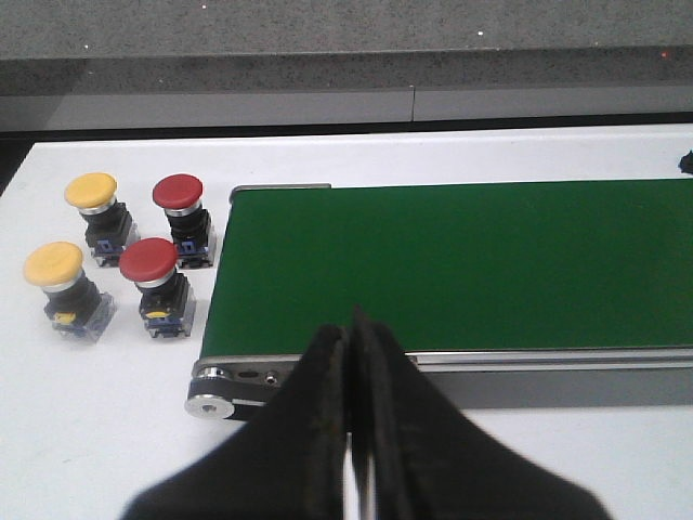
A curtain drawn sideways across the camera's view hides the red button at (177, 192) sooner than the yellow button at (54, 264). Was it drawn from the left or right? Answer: Right
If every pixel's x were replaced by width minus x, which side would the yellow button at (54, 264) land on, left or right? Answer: Right
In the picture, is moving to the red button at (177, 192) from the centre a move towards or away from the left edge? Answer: Towards
